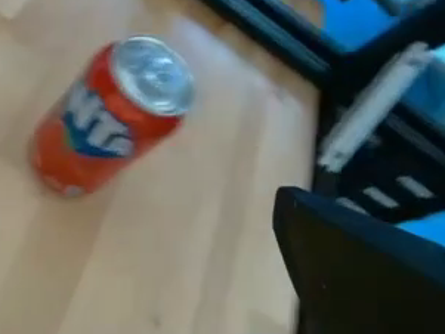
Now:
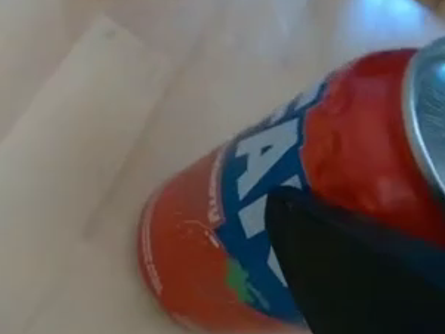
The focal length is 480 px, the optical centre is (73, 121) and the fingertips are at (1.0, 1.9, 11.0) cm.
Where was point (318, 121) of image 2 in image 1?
[93, 80]
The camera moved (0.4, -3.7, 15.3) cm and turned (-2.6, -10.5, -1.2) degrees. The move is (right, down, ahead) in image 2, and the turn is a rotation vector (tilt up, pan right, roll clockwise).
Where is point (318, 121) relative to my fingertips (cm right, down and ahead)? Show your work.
Same point in image 1: (93, 80)
Lens distortion: small
Corrected for the turn = (93, 80) rotated by (2.6, 10.5, 1.2) degrees = (184, 58)
Disparity in x = 184 - 318 = -134 px
Pixels from centre = 184 - 73 = 111 px
Depth = (focal length × move right - pixels from centre × move ahead) / disparity = (480 × 0.4 - 111 × 15.3) / (-134) = (192 - 1698.3) / (-134) = -1506.3 / (-134) = 11.2 cm
Right of the camera = (x - centre x) × depth / focal length = (318 - 73) × 11.2 / 480 = 5.7 cm
Down from the camera = (y - centre y) × depth / focal length = (121 - 121) × 11.2 / 480 = 0.0 cm
Offset = (right, down, depth) - fingertips = (5.7, 0.0, 11.2) - (1.0, 1.9, 11.0) = (4.7, -1.9, 0.2) cm
Would closing now pinch that exact spot? maybe
